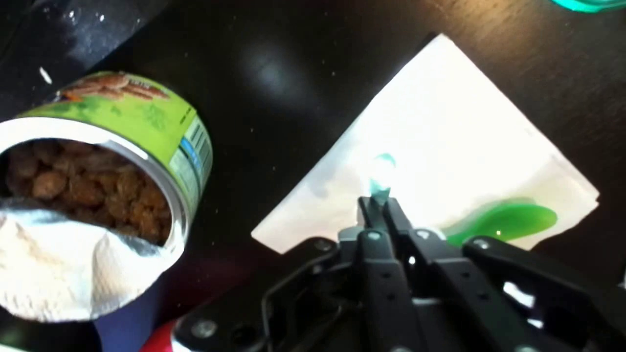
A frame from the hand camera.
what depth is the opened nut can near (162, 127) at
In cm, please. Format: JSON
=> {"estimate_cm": 15.1}
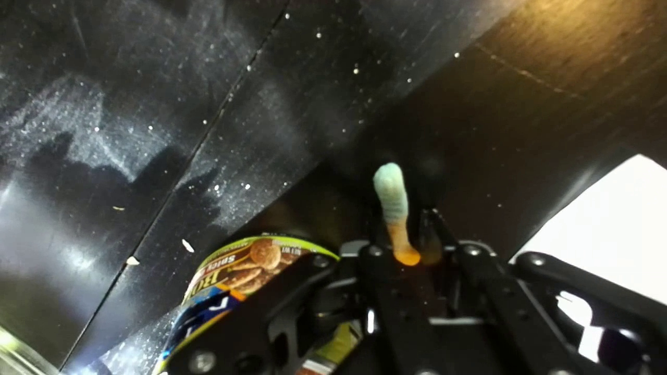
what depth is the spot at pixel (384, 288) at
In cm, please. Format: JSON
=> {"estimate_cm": 9.9}
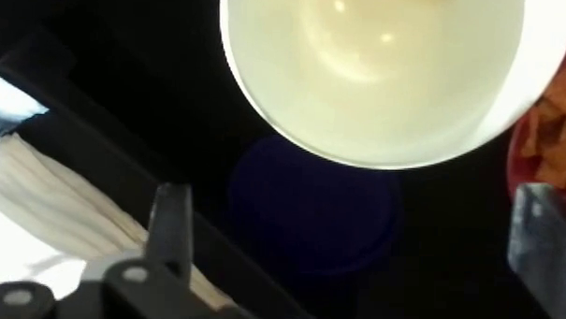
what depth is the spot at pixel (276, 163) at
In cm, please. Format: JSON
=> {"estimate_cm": 33.5}
